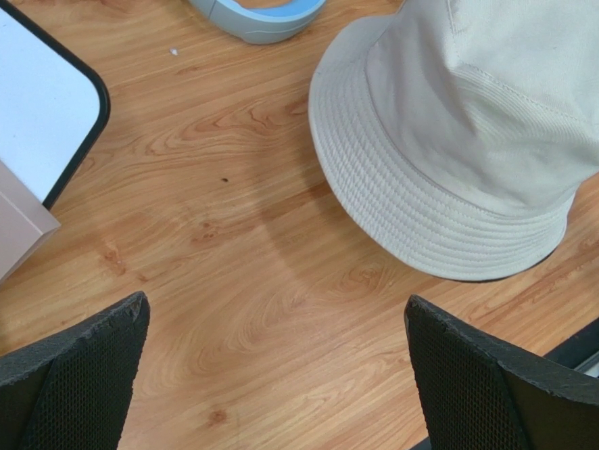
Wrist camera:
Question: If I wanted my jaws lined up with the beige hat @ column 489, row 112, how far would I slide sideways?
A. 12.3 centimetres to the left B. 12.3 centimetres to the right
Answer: B

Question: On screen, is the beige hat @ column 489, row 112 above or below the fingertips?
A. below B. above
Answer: B

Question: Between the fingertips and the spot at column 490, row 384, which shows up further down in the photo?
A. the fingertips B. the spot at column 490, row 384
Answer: B

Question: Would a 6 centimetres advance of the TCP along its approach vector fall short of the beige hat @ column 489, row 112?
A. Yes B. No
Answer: A

